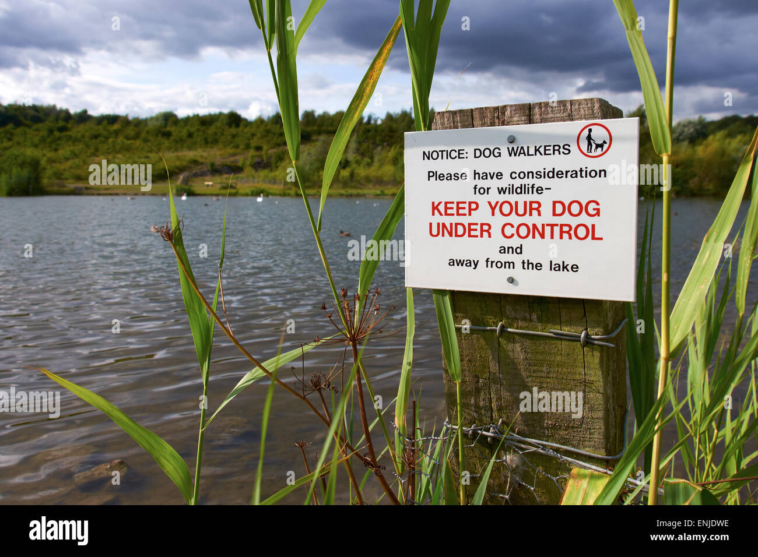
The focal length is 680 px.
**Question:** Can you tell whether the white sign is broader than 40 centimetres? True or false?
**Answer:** false

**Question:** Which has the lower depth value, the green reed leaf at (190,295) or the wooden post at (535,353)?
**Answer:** green reed leaf

